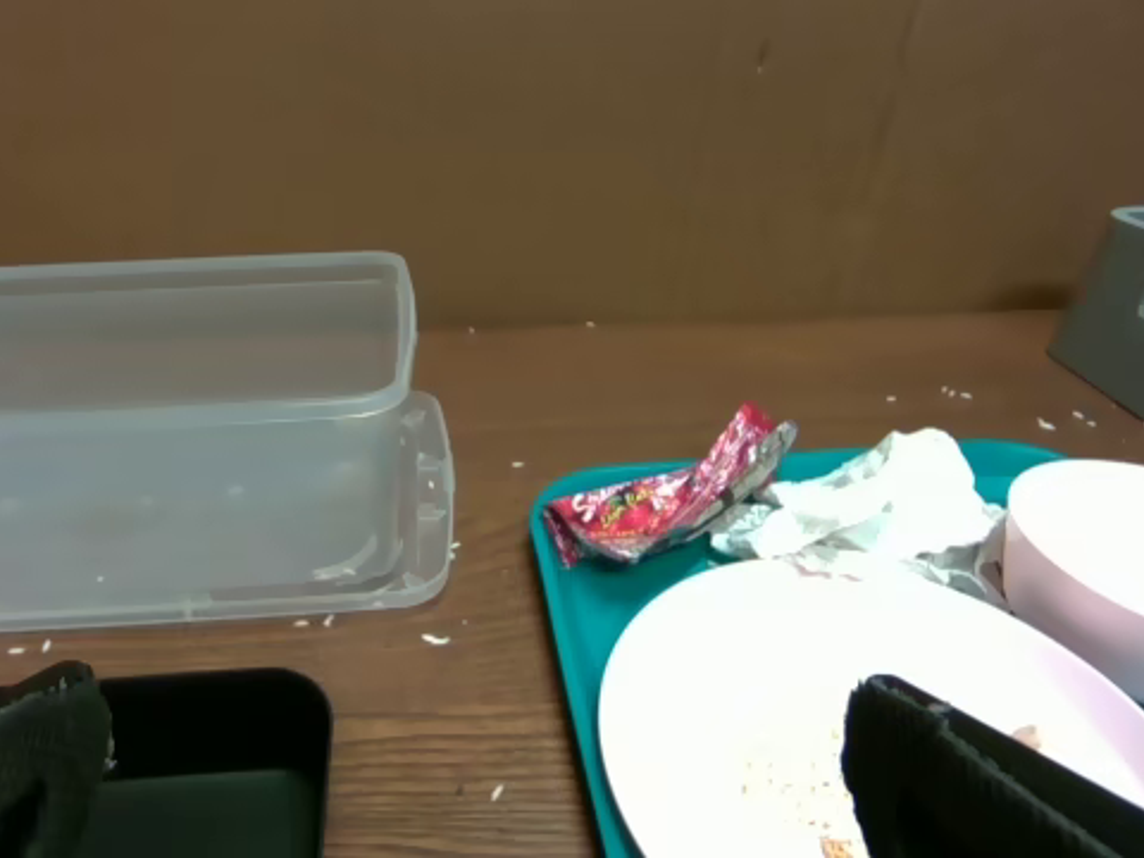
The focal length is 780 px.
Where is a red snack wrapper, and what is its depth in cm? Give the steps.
Position in the image: (623, 523)
Edge pixels: (560, 551), (794, 433)
Size in pixels = √((794 - 560)² + (551 - 433)²) = 262 px
Real size ≈ 13.3 cm
Depth = focal length × real size / size in pixels = 780 × 13.3 / 262 = 39.6 cm
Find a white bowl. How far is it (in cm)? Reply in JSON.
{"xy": [1121, 563], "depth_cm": 34.9}
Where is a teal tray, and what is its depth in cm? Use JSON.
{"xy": [597, 592], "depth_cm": 34.9}
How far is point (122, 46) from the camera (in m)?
0.504
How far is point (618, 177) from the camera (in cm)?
56.4
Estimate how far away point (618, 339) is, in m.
0.593
